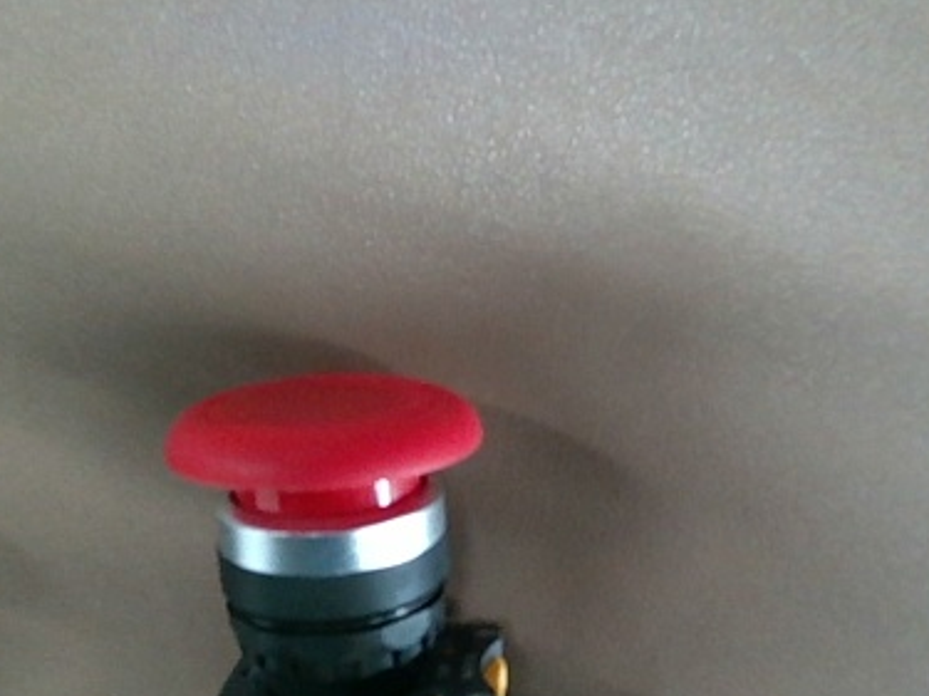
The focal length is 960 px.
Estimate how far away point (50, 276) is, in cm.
13.6
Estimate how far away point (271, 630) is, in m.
0.118
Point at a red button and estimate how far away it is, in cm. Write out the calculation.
Location: (325, 432)
Edges: (167, 445), (476, 445)
Span in pixels = 476 - 167 = 309 px
Real span ≈ 3.7 cm
Distance = focal length · real span / span in pixels = 960 · 3.7 / 309 = 11.5 cm
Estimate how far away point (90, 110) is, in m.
0.130
